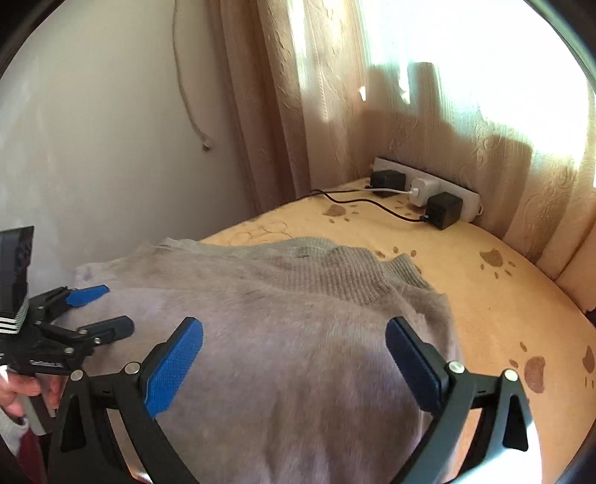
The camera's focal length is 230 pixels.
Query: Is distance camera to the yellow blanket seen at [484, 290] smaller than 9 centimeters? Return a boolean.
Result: false
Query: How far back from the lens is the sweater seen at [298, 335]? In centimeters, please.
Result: 13.5 centimeters
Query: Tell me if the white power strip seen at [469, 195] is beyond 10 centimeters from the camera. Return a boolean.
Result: true
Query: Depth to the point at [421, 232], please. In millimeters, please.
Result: 301 millimeters
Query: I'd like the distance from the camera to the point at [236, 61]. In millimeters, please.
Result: 529 millimeters
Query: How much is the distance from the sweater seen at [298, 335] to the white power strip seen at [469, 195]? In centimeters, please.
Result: 35.5 centimeters
